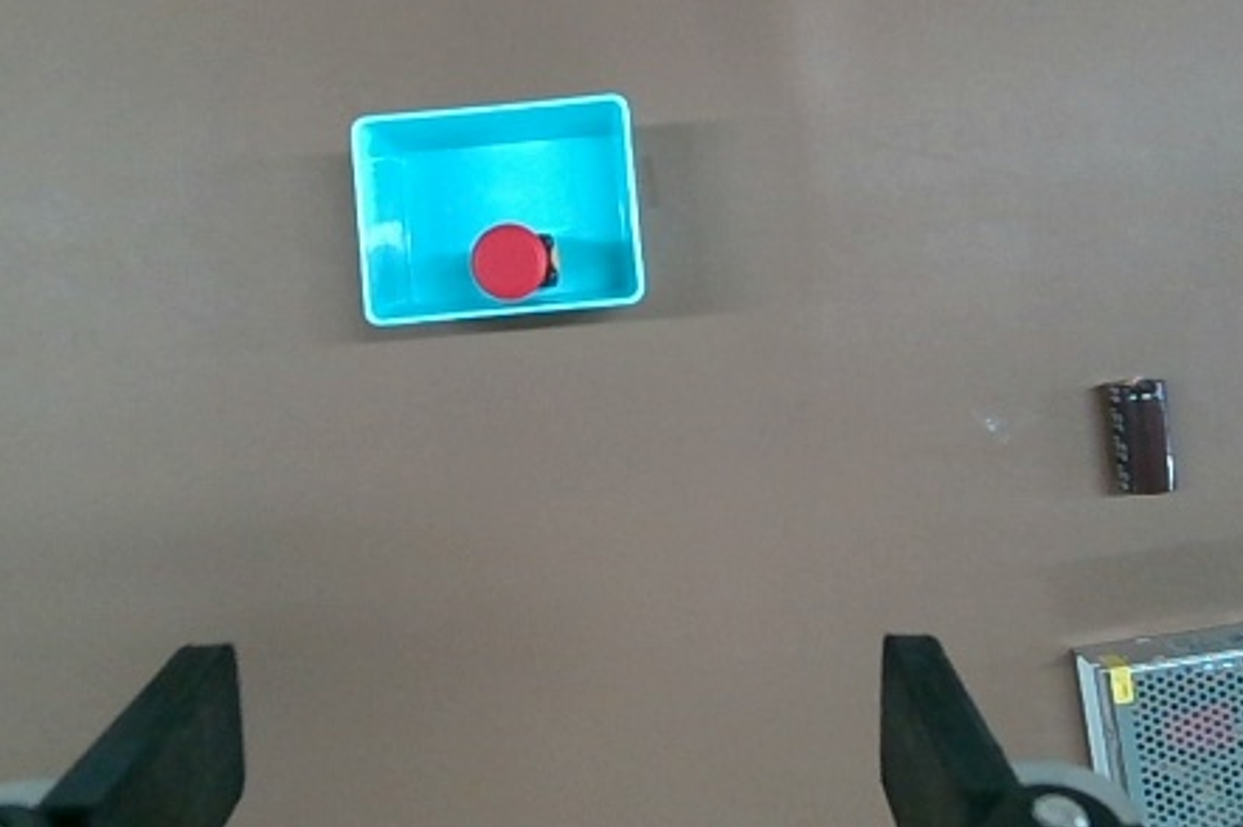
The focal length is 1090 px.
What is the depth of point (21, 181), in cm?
63.4
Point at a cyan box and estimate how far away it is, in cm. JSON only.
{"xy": [403, 223], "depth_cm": 62.8}
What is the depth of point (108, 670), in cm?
61.8
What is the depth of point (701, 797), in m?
0.611
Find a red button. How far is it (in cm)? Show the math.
Pixel: (510, 260)
Opposite edges: (471, 261), (555, 261)
Size in pixels = 555 - 471 = 84 px
True size ~ 4.2 cm
Depth = focal length * true size / size in pixels = 1090 * 4.2 / 84 = 54.5 cm
